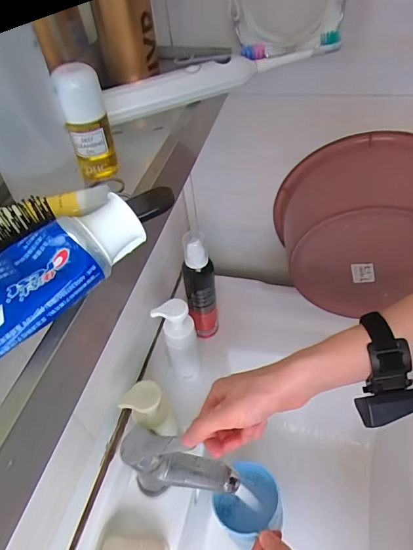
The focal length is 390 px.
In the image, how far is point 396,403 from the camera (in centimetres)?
37.5

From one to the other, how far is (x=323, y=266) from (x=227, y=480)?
1.096 ft

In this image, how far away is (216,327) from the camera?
0.704 meters

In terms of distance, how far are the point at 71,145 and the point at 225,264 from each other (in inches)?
22.94

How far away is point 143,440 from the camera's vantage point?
18.07 inches

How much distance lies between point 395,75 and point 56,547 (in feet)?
2.361

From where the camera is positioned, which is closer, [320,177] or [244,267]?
[320,177]

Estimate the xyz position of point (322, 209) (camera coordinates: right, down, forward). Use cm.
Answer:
(19.9, -11.2, 67.1)

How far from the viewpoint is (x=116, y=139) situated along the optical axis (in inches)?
13.42

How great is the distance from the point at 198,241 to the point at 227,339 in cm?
23.6

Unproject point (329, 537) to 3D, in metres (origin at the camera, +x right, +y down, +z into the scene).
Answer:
(0.188, 0.402, 0.595)

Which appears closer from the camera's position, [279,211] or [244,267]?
[279,211]

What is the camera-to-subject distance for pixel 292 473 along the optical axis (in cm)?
63.8

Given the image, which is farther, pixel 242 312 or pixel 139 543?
pixel 242 312

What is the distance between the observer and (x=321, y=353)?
37.8 centimetres

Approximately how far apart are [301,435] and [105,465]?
324mm

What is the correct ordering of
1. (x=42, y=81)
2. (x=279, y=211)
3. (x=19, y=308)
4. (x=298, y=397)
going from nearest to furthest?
(x=19, y=308), (x=42, y=81), (x=298, y=397), (x=279, y=211)

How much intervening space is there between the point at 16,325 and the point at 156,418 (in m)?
0.357

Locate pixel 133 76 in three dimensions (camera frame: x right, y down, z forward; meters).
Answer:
(-0.070, -0.189, 0.373)

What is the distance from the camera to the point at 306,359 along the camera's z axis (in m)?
0.378

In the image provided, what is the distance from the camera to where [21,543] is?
1.419ft

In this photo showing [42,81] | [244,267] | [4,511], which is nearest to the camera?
[42,81]

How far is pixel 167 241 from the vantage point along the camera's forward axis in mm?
781
